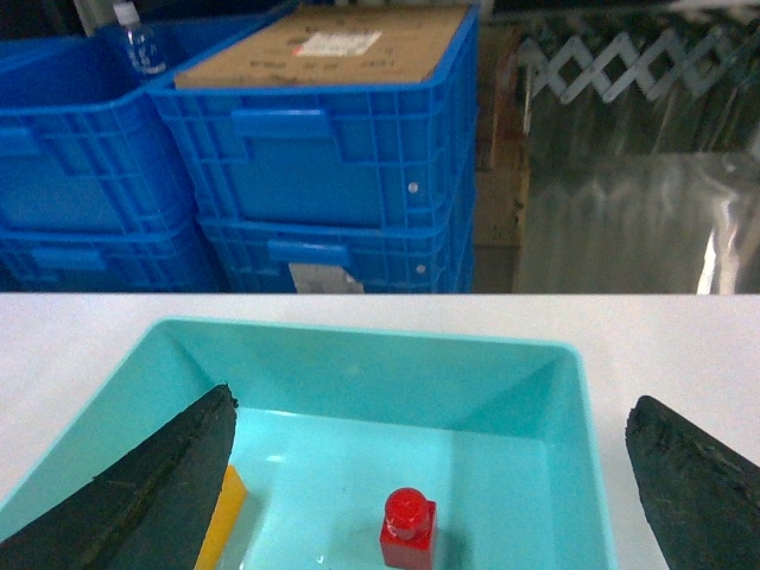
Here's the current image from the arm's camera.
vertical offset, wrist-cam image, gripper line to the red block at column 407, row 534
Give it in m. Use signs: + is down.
0.188
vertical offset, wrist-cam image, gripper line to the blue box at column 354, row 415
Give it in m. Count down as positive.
0.212
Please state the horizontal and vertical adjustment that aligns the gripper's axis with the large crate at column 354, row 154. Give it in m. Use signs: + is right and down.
(-0.050, 0.049)
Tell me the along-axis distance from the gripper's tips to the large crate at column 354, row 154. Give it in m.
0.422
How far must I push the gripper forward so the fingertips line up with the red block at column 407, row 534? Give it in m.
0.094
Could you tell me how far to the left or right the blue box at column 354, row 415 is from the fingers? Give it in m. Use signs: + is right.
-0.040
